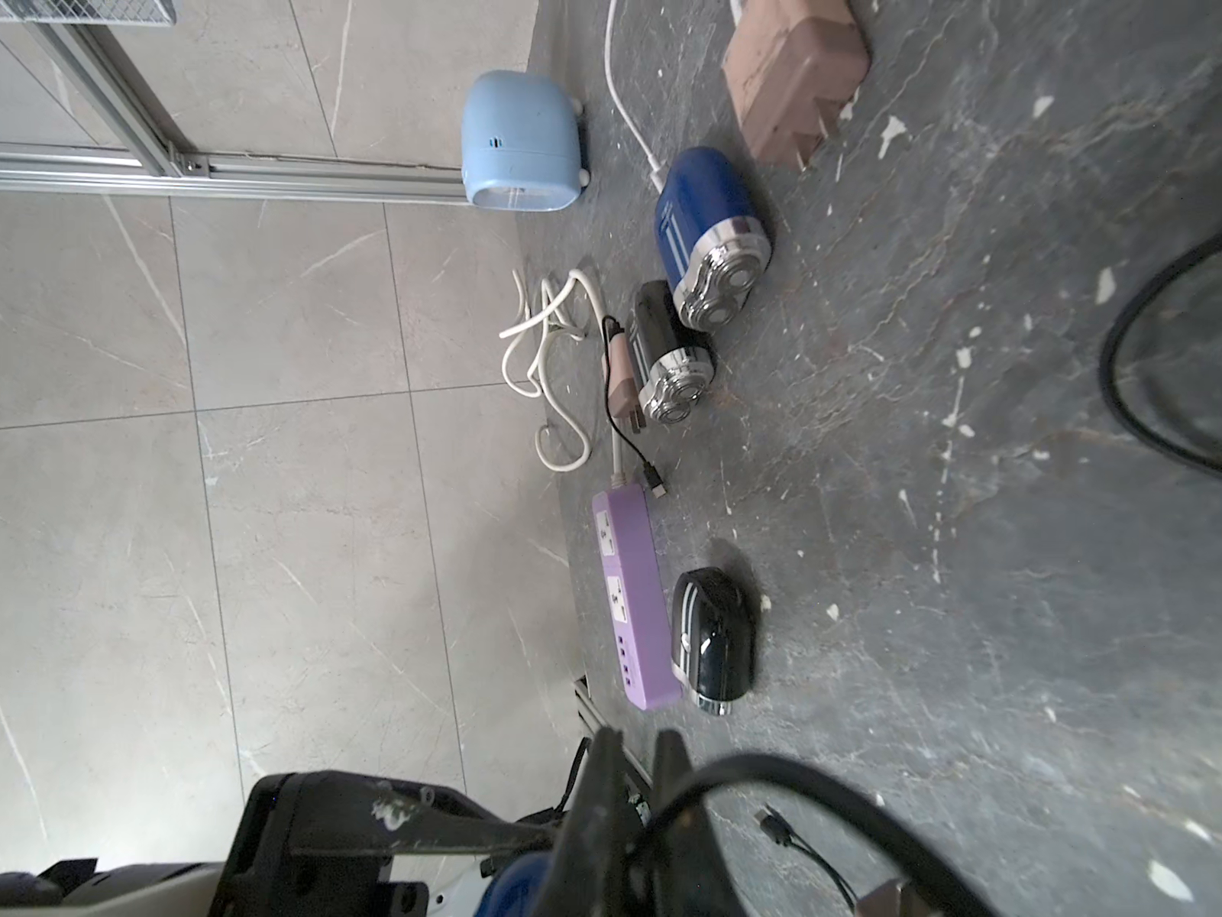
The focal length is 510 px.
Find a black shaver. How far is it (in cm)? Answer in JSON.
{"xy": [715, 639], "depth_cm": 27.6}
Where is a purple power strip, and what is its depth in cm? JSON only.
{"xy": [631, 594], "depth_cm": 39.4}
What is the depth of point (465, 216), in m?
0.803
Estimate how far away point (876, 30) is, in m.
0.169
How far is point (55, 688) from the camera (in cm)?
59.0
